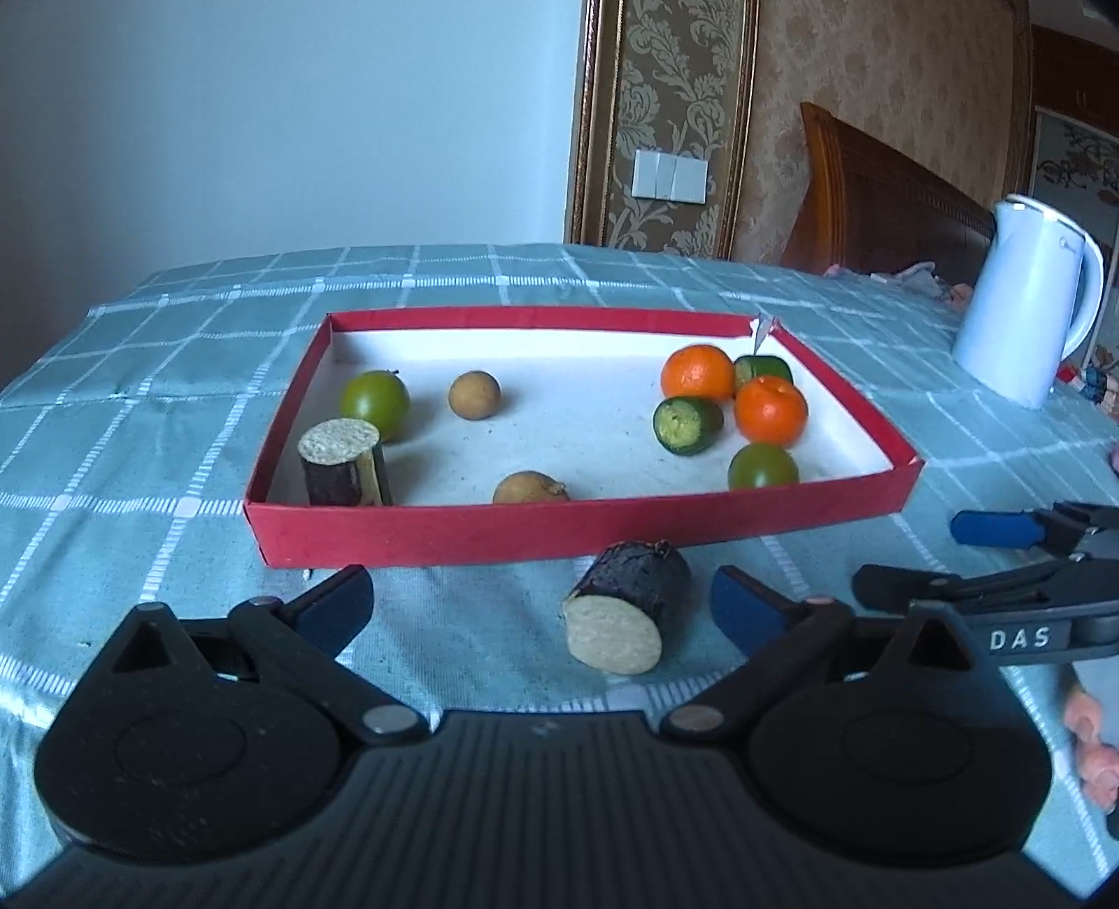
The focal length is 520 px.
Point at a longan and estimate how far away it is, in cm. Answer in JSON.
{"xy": [530, 488], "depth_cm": 19.2}
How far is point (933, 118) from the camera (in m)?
1.16
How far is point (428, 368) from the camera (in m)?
0.32
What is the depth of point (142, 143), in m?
0.51
